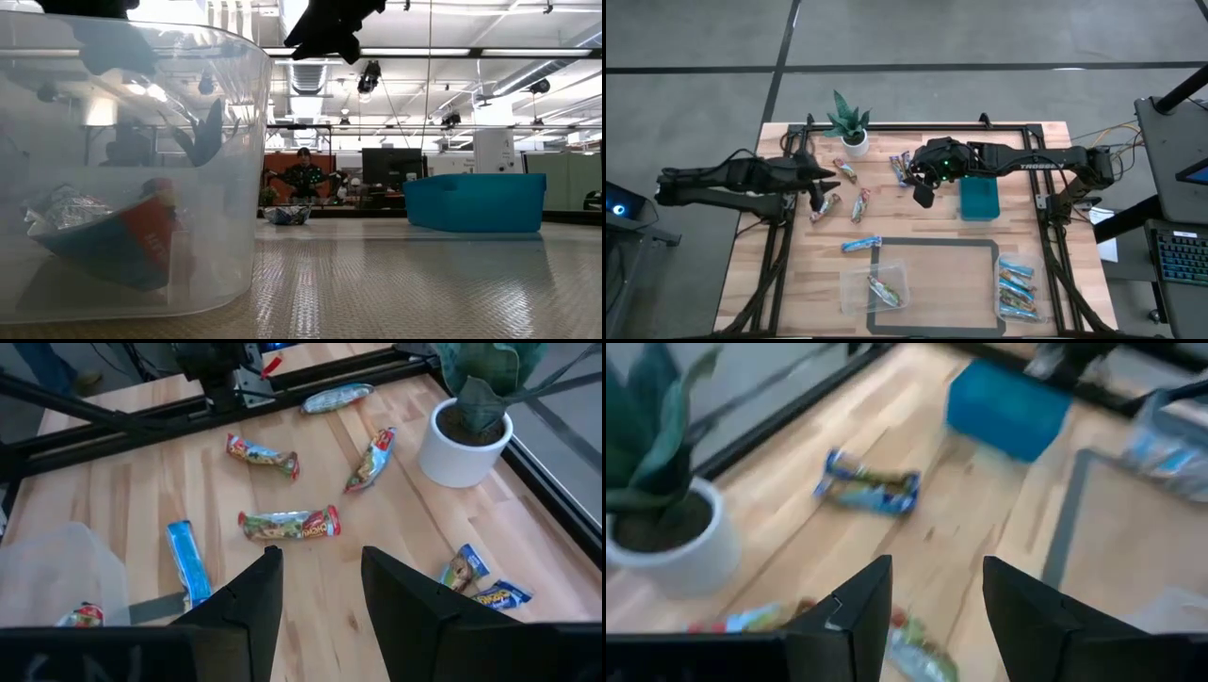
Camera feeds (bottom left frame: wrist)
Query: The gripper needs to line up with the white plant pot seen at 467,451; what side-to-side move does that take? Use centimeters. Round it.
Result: Maybe 18 cm to the right.
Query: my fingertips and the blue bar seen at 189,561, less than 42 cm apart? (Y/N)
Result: Y
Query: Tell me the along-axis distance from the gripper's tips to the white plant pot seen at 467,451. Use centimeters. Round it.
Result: Still 26 cm.
